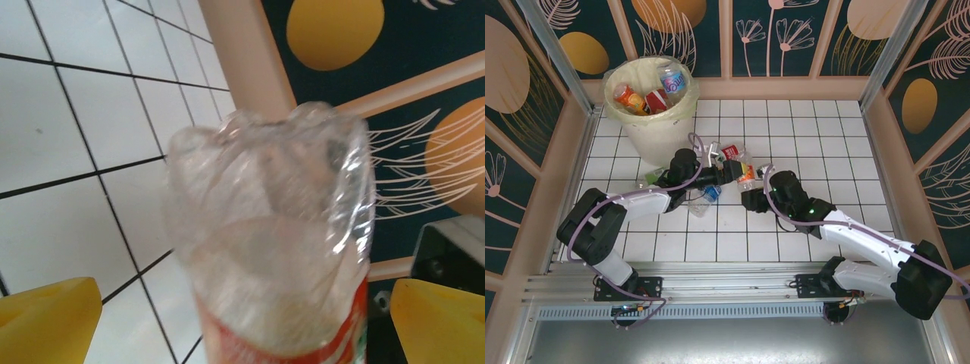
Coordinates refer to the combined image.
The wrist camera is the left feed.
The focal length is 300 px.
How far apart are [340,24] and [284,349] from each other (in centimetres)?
60.5

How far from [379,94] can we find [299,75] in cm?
16.4

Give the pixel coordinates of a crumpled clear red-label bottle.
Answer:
[273, 250]

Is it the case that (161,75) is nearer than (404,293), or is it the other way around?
(404,293)

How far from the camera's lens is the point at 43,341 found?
0.068 m

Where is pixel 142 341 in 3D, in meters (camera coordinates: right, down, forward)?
(-0.085, 0.136, 0.257)

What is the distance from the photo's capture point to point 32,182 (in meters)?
0.213

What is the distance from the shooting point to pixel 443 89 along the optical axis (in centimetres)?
54.3

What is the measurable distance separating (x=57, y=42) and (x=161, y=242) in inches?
8.26

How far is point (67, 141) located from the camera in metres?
0.247

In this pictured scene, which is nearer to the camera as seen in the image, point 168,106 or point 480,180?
point 168,106

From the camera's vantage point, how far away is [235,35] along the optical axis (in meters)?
0.645

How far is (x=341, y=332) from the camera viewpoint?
157 mm

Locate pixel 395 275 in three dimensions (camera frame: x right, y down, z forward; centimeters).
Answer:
(33.7, 20.0, 64.8)

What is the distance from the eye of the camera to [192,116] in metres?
0.447

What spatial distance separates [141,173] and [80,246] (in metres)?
0.104

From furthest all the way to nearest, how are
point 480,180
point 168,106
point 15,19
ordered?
point 480,180
point 168,106
point 15,19

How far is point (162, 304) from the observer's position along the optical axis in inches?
11.41
